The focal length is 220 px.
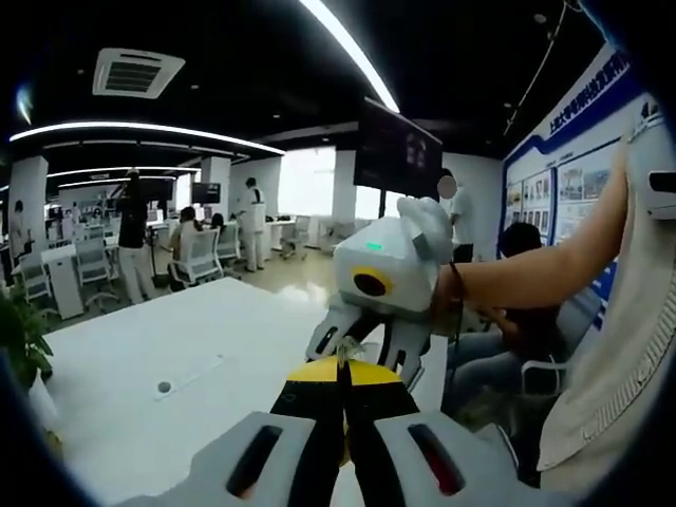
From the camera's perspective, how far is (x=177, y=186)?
5.34 m

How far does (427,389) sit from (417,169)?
0.89m

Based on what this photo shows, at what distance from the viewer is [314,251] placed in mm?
5324

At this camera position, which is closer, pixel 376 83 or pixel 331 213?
pixel 376 83

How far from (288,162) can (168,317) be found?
18.314 feet

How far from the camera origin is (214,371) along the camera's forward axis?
0.48 metres

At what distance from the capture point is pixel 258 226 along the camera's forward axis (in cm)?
355.4

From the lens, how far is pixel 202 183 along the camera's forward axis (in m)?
3.01

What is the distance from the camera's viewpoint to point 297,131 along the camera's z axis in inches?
167.52

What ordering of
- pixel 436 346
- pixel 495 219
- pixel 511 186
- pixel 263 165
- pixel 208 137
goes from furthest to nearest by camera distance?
pixel 263 165
pixel 208 137
pixel 495 219
pixel 511 186
pixel 436 346

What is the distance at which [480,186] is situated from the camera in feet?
12.61

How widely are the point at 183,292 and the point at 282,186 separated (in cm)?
517.6

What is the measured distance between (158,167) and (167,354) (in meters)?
7.08

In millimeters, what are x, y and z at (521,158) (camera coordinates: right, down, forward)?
(2842, -1506, 2470)

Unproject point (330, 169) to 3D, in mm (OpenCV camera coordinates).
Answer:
(-307, -2025, 5130)

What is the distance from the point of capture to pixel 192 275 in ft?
6.77

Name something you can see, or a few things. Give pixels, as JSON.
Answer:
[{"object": "seated person", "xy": [536, 331]}]

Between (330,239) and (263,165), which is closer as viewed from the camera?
(330,239)
